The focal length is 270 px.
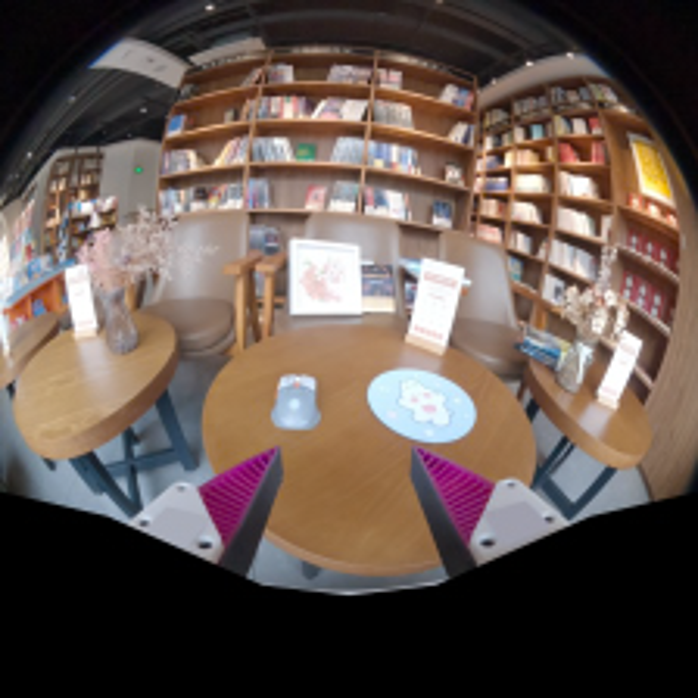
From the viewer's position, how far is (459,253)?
121.1 cm

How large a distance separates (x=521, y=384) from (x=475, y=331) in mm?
508

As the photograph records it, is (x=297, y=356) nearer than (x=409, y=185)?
Yes

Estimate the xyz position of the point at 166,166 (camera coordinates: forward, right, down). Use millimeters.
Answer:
(1456, -1517, -1505)

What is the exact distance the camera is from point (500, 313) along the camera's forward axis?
1.260 meters

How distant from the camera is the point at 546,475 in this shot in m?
0.737

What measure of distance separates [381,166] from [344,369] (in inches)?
69.85

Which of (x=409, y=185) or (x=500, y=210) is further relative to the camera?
(x=500, y=210)

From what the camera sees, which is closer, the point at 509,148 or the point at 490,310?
the point at 490,310

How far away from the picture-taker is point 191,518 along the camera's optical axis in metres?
0.071

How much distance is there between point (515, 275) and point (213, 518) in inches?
138.11

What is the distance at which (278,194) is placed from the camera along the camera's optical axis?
1.935 metres

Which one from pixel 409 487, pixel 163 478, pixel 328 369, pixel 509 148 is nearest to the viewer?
pixel 409 487

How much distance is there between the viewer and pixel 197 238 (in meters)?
1.072

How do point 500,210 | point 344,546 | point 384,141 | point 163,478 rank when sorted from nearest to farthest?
point 344,546 → point 163,478 → point 384,141 → point 500,210

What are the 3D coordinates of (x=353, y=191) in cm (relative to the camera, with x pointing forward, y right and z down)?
(175.9, 3.3, -113.8)

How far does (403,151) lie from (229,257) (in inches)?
58.34

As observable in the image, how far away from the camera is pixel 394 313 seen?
44.13 inches

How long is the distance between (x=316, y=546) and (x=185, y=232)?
4.471 ft

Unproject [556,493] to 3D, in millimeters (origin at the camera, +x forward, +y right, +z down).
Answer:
(677, 787, 555)

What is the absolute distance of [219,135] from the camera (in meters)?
1.514

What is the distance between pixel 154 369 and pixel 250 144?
188.9cm

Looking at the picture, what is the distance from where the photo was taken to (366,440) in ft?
1.242
